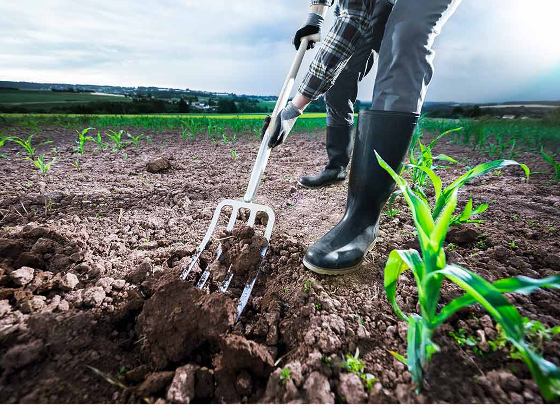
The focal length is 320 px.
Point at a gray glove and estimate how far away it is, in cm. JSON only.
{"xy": [284, 124], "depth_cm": 102.4}
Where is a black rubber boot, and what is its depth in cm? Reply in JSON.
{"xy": [364, 191], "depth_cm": 84.5}
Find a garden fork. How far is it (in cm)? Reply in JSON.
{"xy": [252, 192], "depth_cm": 98.4}
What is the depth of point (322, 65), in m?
0.953
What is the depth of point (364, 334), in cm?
63.0
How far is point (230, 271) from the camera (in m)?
0.790
